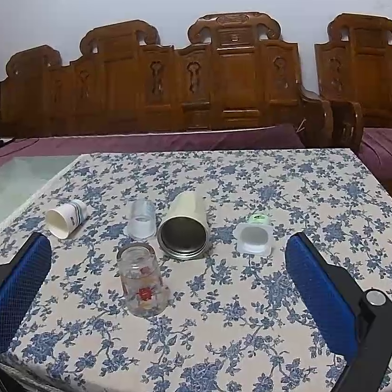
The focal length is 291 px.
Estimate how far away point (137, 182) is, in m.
0.82
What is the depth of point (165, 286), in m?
0.44
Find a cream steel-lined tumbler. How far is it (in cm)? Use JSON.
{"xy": [184, 226], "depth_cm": 51.4}
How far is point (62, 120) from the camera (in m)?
1.85
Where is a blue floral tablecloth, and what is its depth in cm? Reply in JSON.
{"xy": [217, 356], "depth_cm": 30.7}
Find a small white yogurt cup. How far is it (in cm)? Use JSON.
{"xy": [255, 236], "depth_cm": 48.2}
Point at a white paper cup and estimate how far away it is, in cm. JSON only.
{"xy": [65, 218], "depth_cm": 57.5}
